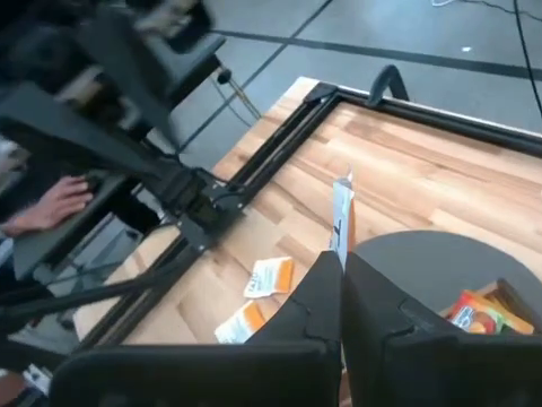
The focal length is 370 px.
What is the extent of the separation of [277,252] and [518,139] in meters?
0.409

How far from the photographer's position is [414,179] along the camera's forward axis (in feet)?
1.846

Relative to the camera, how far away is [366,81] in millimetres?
2192

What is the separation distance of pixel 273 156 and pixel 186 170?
7.57 inches

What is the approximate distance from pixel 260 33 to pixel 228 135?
4.365ft

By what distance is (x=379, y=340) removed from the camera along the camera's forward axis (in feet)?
0.208

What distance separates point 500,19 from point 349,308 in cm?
241.5

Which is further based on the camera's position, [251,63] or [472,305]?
[251,63]

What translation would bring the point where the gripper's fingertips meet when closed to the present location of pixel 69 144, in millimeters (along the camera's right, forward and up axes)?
(-128, 98, 51)

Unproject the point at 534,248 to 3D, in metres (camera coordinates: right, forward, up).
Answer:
(0.320, 0.414, -0.054)

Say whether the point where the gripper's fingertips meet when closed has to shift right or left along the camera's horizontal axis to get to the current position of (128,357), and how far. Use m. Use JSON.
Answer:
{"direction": "left", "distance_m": 0.034}

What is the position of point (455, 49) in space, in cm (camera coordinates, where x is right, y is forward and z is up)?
(102.9, 194.5, 86.0)

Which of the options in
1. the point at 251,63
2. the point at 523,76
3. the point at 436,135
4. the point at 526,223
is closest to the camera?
the point at 526,223

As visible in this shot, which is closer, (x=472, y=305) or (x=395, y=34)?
(x=472, y=305)

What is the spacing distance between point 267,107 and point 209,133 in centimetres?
50.9

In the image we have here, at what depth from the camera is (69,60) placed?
0.206 m

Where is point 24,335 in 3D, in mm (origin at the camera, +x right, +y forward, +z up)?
(-393, 618, -211)

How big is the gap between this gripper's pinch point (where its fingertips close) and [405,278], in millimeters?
413

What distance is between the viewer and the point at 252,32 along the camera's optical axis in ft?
11.548

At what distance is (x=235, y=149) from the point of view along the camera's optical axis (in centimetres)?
87.3

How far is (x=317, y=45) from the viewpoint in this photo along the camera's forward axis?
274.3cm

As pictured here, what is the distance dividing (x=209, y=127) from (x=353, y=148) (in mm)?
2342

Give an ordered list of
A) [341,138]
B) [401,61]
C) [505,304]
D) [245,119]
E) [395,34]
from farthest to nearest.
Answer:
[245,119] → [395,34] → [401,61] → [341,138] → [505,304]

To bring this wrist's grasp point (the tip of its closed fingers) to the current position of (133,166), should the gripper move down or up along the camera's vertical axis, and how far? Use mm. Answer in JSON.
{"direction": "up", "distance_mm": 37}

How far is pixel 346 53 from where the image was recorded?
2490 mm

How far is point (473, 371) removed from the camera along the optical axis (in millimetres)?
36

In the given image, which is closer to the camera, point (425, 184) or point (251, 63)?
point (425, 184)
